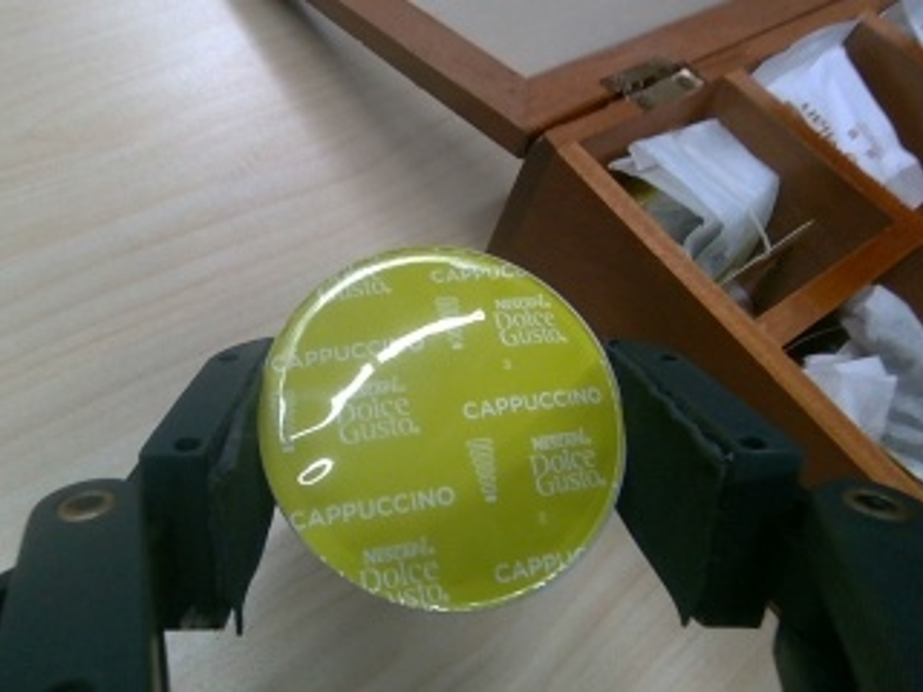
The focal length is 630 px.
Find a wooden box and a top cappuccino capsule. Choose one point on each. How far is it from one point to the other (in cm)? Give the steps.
Wooden box: pixel (578, 234), depth ≈ 15.0 cm
Top cappuccino capsule: pixel (442, 410), depth ≈ 8.3 cm
Offset in the image plane ≈ 5.3 cm
Depth offset = 15.0 - 8.3 = 6.7 cm
Total distance = √(offset in the image plane² + depth offset²) = √(5.3² + 6.7²) = 8.5 cm
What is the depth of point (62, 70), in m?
0.203
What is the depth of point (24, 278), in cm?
16.6
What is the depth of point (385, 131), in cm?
21.0
